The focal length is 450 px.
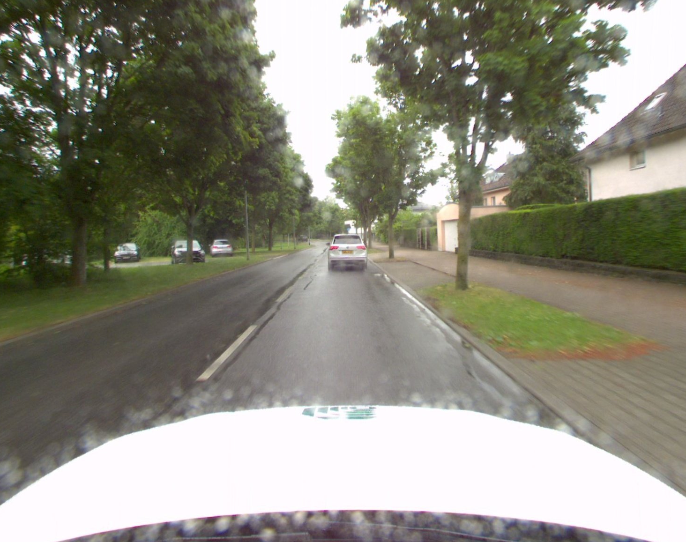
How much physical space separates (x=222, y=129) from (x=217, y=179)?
12.1m

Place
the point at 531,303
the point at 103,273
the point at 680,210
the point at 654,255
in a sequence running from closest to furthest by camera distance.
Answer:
the point at 531,303
the point at 680,210
the point at 654,255
the point at 103,273

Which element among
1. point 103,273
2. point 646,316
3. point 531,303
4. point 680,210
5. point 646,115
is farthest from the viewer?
point 646,115

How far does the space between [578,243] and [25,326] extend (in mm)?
14434

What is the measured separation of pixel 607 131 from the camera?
22.9m

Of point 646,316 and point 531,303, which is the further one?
point 531,303

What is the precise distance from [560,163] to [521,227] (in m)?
11.5

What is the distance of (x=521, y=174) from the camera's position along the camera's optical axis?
2920 centimetres

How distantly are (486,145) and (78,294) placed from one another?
11309 millimetres

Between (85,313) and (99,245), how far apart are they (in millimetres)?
9790

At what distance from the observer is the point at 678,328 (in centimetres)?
620

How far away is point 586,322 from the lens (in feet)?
22.5

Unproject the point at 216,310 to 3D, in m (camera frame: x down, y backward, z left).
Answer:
(0.79, -9.61, 2.68)

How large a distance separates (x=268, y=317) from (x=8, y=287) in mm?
11092

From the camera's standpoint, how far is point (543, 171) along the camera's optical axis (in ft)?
90.7

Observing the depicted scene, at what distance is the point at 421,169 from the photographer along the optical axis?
87.2 ft

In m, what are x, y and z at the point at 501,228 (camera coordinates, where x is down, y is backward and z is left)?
(-1.96, -21.03, -7.29)

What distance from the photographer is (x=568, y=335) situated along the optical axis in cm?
610

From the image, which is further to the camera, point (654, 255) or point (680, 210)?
point (654, 255)

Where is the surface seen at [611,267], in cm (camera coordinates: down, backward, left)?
(-13, -1253, -727)

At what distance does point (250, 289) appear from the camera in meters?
13.3

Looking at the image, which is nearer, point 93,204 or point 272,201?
point 93,204

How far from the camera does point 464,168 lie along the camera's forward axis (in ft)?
34.2
